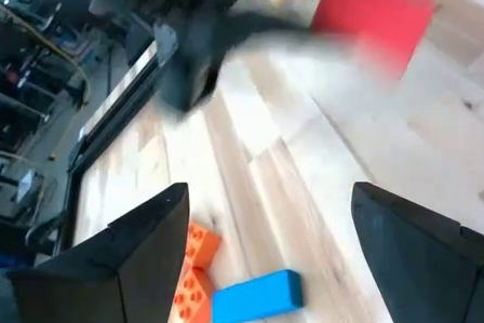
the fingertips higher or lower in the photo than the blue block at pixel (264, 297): Higher.
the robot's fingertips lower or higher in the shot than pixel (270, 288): Higher.
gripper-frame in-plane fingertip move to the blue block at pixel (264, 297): 8 mm right / 132 mm down.
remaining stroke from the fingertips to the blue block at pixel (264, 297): 94 mm.
